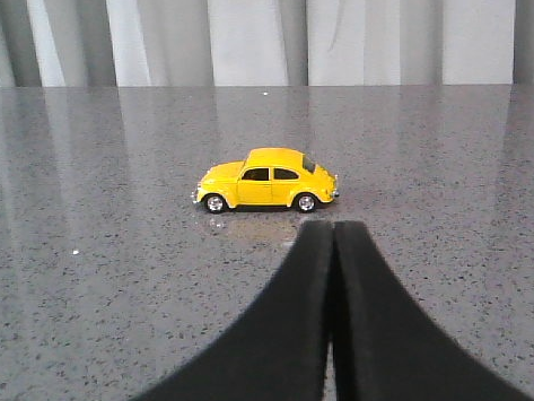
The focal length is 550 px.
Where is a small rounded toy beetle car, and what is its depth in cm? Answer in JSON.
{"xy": [277, 176], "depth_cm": 41.9}
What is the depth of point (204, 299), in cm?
32.4
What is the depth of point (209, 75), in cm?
78.0
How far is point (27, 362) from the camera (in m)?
0.279
